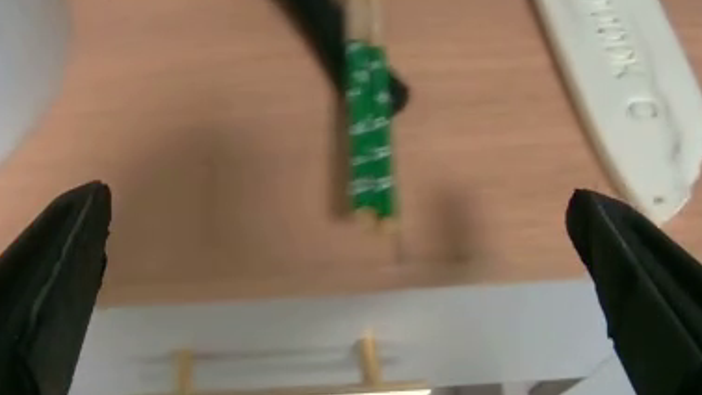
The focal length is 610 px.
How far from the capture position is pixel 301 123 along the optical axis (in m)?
0.25

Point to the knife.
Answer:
(617, 45)

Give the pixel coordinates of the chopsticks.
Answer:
(366, 91)

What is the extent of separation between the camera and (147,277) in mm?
215

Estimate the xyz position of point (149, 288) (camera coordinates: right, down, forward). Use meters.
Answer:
(-0.073, 0.033, 0.213)

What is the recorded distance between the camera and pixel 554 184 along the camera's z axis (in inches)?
9.46

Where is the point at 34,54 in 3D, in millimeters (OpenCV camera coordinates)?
(-119, -54, 219)

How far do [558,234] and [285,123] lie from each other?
115 millimetres

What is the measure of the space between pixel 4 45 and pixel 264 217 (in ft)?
0.36

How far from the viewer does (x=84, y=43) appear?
25.7cm

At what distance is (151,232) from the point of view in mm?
223

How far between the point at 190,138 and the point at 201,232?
0.04 meters

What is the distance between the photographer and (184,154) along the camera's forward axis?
24.0cm

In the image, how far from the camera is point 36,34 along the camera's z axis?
0.22m

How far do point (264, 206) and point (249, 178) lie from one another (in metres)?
0.01

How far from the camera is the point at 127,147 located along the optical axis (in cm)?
23.9
